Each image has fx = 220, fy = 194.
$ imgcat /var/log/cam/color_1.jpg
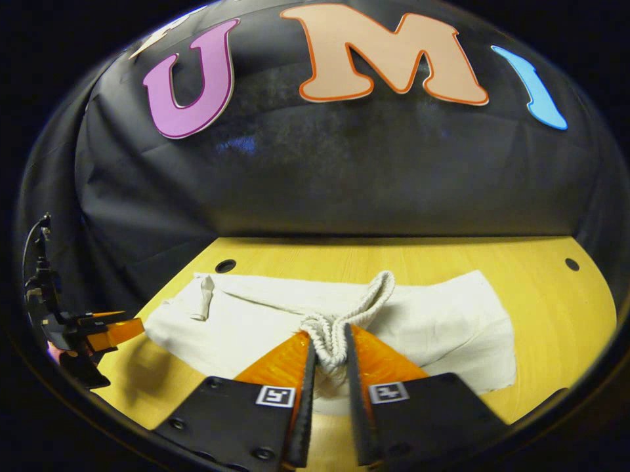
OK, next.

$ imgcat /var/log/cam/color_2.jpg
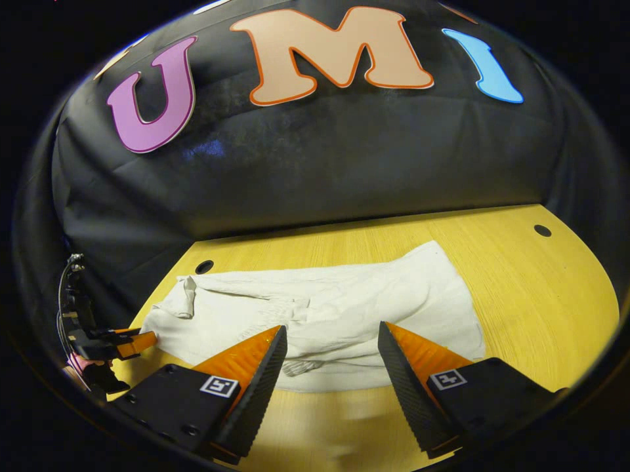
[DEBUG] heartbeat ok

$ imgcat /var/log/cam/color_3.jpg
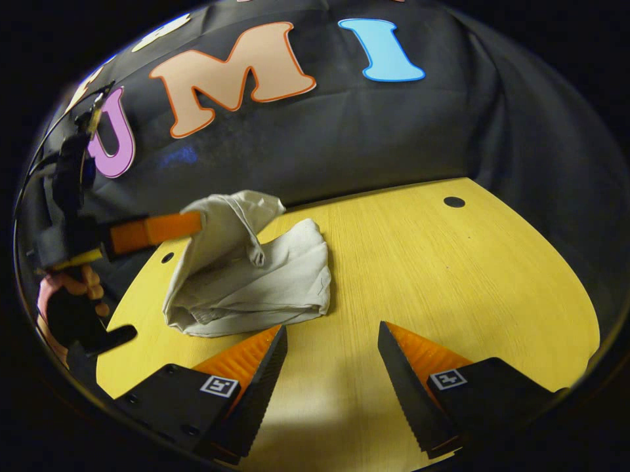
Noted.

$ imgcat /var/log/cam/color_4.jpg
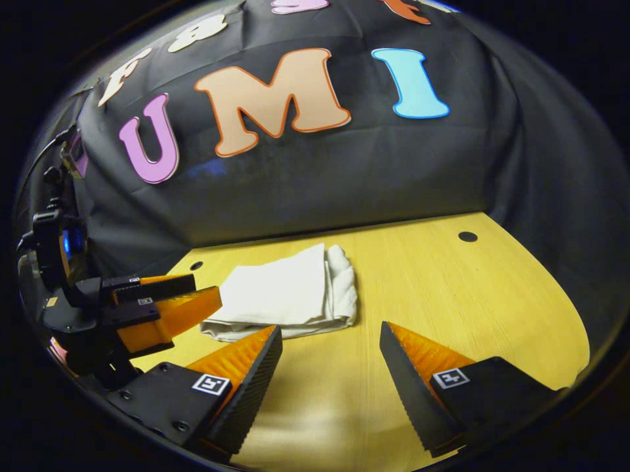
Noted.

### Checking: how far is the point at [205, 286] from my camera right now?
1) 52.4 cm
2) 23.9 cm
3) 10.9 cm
1

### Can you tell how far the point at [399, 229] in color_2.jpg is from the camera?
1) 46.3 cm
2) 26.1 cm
1

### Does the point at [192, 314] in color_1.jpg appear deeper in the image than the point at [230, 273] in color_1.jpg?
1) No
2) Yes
1

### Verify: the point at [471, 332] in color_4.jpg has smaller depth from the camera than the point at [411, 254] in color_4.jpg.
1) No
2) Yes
2

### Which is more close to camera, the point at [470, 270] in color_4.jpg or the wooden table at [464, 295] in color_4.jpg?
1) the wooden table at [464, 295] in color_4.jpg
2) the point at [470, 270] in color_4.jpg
1

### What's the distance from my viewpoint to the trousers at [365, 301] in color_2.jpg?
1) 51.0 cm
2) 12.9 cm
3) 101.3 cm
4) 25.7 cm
4

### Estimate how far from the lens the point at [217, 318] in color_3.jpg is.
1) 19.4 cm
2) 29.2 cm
2

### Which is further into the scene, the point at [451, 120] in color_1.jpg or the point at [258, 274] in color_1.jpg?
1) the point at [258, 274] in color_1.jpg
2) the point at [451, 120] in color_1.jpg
1

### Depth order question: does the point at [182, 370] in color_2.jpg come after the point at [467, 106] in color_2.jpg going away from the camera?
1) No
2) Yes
1

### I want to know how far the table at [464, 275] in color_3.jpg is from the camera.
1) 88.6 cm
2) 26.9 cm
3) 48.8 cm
2

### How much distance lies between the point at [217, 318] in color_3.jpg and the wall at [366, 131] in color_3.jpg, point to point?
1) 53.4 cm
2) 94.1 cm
1

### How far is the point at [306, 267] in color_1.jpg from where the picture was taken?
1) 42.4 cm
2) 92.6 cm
1

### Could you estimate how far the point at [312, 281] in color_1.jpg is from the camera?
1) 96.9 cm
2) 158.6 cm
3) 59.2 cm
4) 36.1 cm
4

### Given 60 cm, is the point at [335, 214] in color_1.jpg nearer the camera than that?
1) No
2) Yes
2

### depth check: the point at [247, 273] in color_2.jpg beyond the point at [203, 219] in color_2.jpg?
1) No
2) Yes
1

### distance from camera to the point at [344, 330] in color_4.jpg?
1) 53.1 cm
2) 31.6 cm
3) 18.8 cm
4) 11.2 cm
2

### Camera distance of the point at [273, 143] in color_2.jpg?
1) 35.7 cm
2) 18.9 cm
1

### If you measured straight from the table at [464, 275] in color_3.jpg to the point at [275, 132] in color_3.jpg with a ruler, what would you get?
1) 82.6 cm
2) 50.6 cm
2

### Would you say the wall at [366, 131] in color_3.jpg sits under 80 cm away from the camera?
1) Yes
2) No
1

